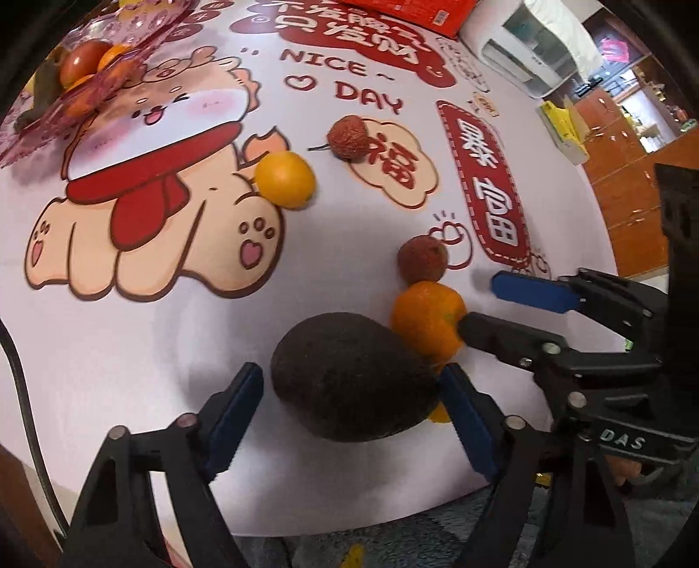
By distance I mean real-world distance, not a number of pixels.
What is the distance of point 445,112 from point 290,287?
0.266 m

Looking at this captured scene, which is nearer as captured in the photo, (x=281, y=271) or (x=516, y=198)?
(x=281, y=271)

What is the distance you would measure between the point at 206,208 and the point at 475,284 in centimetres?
19.3

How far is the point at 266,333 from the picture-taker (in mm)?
135

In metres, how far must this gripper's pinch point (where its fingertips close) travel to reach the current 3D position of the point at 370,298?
0.046

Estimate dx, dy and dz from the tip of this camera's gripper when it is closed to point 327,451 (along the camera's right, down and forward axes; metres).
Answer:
(-0.011, 0.051, 0.000)

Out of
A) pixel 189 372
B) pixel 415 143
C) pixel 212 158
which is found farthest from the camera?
pixel 415 143

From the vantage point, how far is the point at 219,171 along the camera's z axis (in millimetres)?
143

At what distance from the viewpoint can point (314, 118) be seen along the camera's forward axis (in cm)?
17.5

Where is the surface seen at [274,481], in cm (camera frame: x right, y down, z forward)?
(-4.0, 10.1, 11.8)

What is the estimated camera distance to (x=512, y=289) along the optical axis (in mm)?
144

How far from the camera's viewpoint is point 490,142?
25.5 centimetres

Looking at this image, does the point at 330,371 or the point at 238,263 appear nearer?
the point at 330,371

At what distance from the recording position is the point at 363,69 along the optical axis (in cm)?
21.3

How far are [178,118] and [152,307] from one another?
5.67 inches

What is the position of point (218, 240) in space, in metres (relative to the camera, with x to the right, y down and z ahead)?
(-0.072, -0.031, 0.136)

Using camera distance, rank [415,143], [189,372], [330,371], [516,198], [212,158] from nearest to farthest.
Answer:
[330,371]
[189,372]
[212,158]
[415,143]
[516,198]

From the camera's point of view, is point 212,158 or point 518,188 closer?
point 212,158

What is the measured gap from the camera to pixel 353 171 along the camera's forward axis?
174 millimetres

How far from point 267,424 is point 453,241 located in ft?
0.578

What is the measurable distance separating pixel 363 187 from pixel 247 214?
0.265 feet

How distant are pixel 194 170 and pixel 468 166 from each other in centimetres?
23.8

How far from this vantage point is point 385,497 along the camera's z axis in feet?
0.440

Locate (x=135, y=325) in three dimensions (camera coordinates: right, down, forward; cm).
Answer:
(-11.4, 1.5, 11.1)

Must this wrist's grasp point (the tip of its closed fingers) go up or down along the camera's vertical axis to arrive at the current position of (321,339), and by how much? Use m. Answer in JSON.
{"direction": "up", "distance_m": 0.019}

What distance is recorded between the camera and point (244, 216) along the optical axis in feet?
0.470

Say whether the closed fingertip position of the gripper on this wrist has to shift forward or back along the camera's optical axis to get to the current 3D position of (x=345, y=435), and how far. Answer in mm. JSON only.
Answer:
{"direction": "back", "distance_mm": 37}
